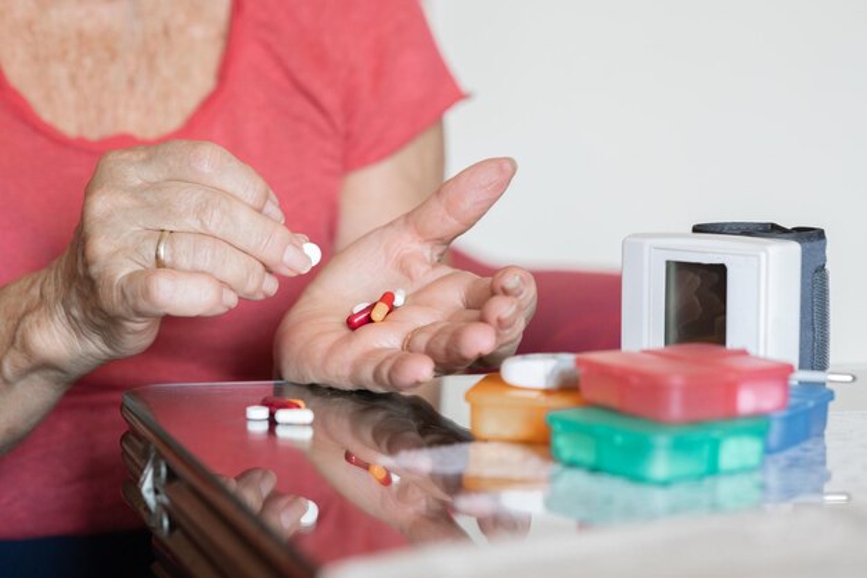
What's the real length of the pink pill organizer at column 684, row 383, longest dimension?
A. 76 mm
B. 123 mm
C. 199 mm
A. 76 mm
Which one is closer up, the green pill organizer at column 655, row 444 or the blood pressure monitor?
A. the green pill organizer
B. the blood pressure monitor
A. the green pill organizer
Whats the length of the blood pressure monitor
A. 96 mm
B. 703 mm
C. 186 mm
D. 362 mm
A. 96 mm
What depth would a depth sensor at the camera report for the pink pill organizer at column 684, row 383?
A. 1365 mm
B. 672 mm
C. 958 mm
B. 672 mm
